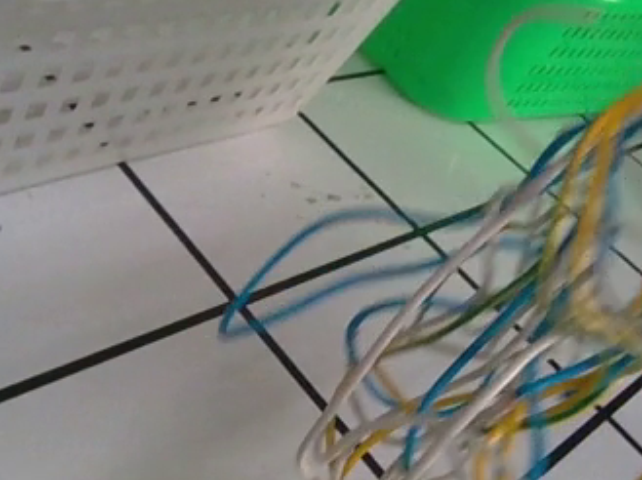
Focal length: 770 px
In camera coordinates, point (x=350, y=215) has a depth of 313 mm.
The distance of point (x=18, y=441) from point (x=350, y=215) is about 163 mm.
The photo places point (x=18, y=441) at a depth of 191 mm.
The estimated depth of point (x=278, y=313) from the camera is 258 mm.
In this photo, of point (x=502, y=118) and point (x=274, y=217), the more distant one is point (x=502, y=118).
